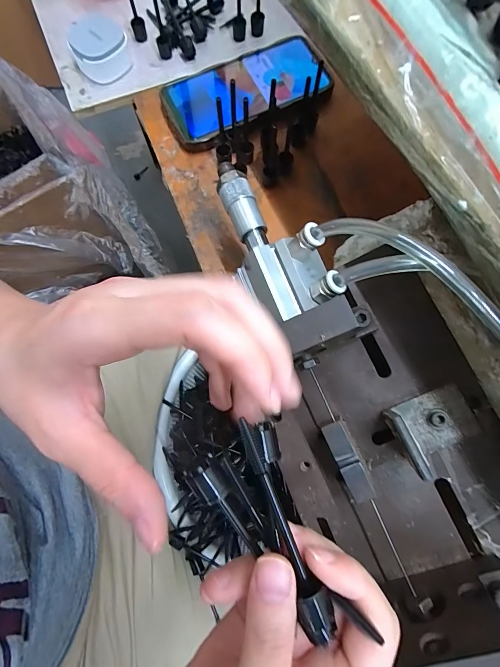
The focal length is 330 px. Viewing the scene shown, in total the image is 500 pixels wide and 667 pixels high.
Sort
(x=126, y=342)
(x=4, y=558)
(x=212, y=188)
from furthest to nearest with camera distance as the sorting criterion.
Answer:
(x=212, y=188) > (x=4, y=558) > (x=126, y=342)

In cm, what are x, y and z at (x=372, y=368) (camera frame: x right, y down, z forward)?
(8.7, 2.7, 23.3)

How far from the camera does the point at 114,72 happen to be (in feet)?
1.155

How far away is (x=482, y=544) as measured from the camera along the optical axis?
201mm

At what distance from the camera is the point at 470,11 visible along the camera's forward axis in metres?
0.177

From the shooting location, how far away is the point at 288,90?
336 mm

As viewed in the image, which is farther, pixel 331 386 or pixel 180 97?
pixel 180 97

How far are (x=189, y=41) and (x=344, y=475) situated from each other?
44.0 cm

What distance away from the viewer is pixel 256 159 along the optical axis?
336 millimetres

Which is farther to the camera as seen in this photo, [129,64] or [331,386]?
[129,64]

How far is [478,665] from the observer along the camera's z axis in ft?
0.455

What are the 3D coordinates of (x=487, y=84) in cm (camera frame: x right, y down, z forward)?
(10.4, -10.8, 15.1)

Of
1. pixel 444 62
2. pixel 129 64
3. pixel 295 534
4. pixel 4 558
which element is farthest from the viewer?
pixel 129 64

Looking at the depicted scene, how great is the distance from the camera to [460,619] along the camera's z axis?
0.162m

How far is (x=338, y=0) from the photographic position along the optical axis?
0.189 metres

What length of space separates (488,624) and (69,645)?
13.80 inches

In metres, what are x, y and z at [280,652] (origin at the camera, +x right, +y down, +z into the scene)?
(0.011, 0.118, 0.114)

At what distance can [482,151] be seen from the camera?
150 millimetres

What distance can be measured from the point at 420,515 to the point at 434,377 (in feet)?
0.301

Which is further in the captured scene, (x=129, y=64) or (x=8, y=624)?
(x=129, y=64)

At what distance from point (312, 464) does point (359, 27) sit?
0.263m

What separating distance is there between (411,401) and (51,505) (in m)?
0.304

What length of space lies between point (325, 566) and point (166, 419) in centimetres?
35.0
